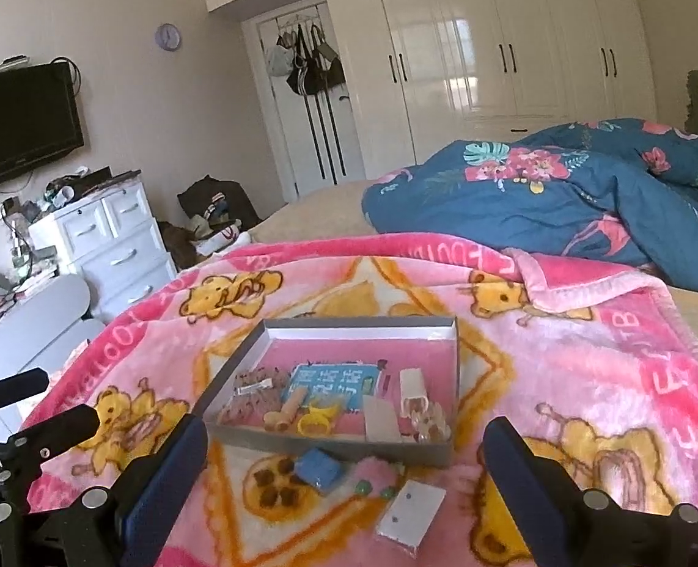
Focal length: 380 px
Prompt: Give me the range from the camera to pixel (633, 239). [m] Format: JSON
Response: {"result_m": 0.563}

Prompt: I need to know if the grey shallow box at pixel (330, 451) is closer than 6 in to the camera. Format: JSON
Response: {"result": false}

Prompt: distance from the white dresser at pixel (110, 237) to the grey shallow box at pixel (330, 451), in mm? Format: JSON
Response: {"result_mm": 1516}

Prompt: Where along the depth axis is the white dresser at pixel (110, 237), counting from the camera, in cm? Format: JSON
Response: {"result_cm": 140.2}

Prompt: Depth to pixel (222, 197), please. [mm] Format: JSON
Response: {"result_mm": 2295}

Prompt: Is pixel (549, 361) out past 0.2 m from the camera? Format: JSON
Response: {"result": true}

